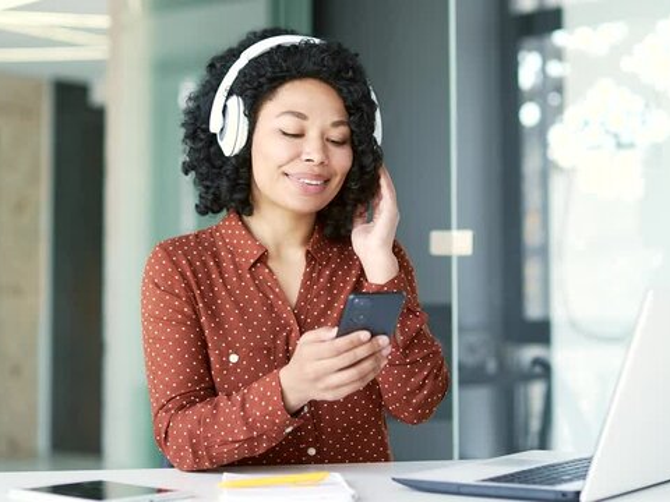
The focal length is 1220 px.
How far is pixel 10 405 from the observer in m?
4.38

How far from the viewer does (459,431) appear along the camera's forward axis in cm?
433

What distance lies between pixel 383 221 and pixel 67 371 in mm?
2533

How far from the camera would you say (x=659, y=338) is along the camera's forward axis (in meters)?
1.40

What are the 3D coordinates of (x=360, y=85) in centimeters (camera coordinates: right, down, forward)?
(5, -30, 220)

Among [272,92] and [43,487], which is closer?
[43,487]

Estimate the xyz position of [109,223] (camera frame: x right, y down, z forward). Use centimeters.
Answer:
(-83, -10, 454)

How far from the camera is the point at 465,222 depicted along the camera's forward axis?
4351 mm

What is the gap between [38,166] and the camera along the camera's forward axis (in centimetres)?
441

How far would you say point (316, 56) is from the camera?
85.9 inches

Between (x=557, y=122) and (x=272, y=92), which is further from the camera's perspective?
(x=557, y=122)

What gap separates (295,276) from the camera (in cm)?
221

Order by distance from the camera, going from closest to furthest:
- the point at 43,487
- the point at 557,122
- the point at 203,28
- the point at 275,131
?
the point at 43,487
the point at 275,131
the point at 557,122
the point at 203,28

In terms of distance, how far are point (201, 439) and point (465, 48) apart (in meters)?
2.82

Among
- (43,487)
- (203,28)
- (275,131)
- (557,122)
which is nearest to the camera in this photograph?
(43,487)

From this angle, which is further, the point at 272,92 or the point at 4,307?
the point at 4,307

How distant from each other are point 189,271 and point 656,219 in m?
2.14

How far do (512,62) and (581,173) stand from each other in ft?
1.59

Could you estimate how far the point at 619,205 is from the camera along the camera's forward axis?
3.91 meters

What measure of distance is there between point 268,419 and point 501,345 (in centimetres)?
257

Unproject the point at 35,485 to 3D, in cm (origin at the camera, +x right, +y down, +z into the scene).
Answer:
(-40, 32, 167)

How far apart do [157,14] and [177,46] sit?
14 cm

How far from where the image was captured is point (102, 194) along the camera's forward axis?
452 cm
